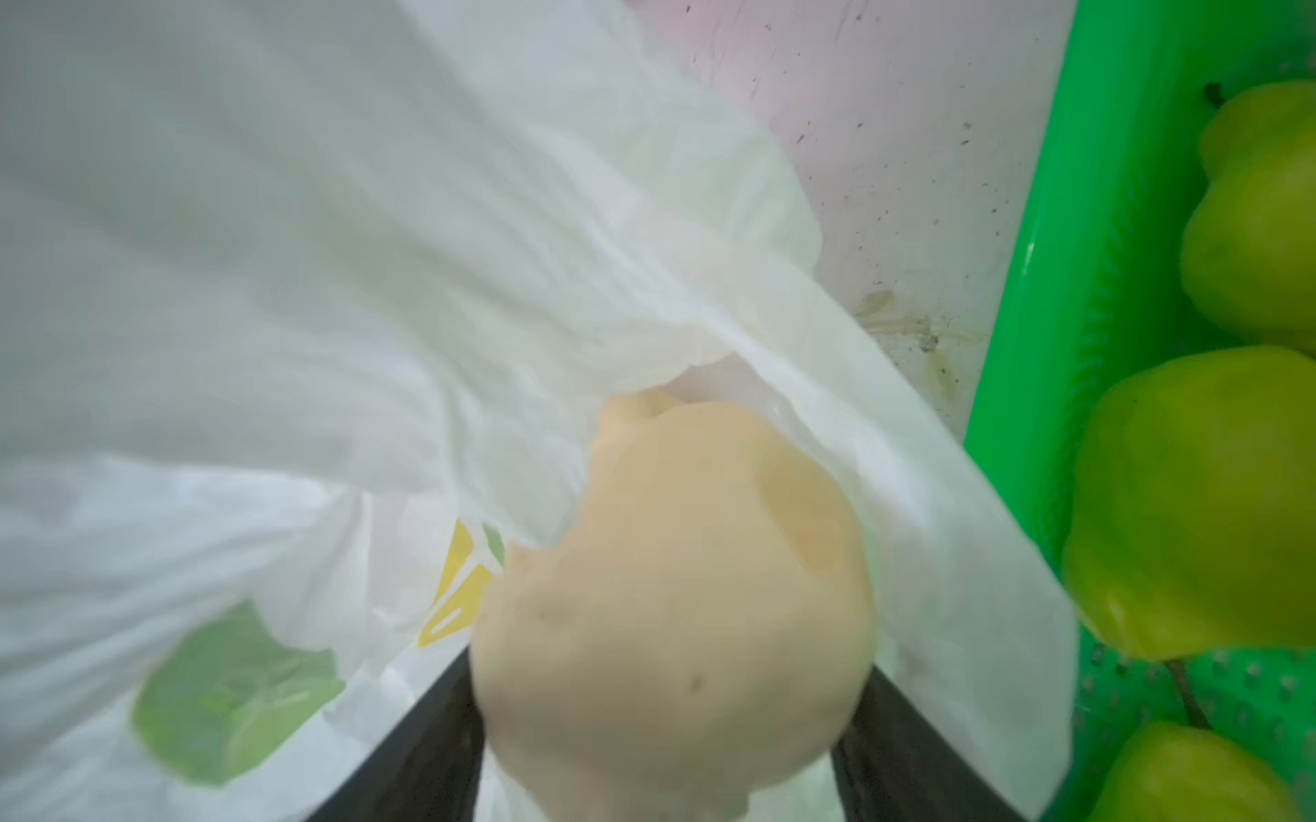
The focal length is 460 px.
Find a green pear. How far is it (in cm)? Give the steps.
Pixel: (1190, 549)
Opposite edges: (1188, 356), (1188, 654)
Apparent size = 654 − 356 = 298 px
Real size ≈ 7.9 cm
Distance = focal length × real size / apparent size = 460 × 7.9 / 298 = 12.2 cm
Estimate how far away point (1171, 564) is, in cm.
11.9
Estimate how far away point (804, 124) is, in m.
0.258
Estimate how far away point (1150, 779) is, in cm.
13.4
